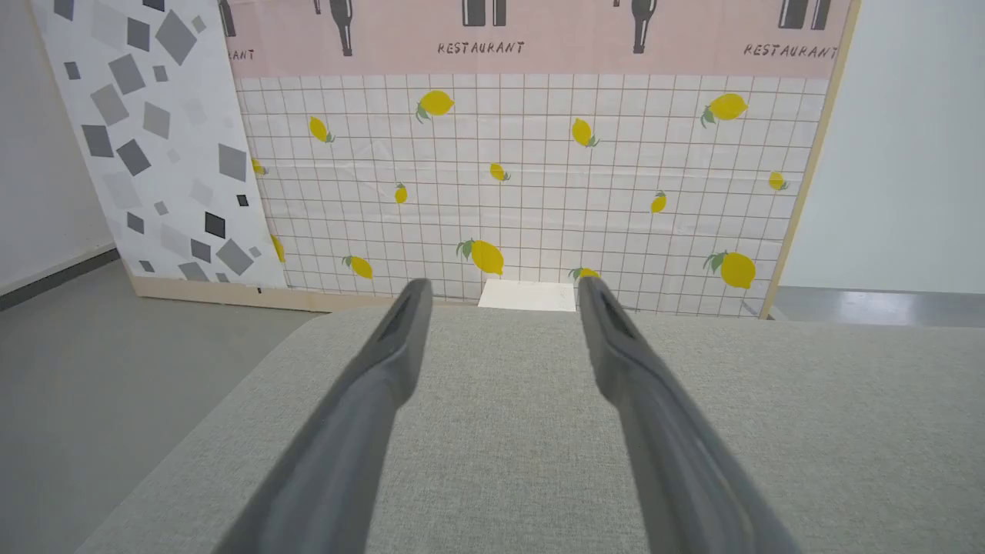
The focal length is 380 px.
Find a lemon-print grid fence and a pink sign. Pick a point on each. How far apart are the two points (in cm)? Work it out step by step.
Lemon-print grid fence: at (565, 218), depth ≈ 88.1 cm
Pink sign: at (295, 37), depth ≈ 79.3 cm
Difference across the image ≈ 69.5 cm
Depth difference = 88.1 − 79.3 = 8.8 cm
Total distance = √(difference across the image² + depth difference²) = √(69.5² + 8.8²) = 70.1 cm
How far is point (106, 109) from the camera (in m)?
0.92
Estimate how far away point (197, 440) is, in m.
0.29
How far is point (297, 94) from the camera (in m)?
0.84
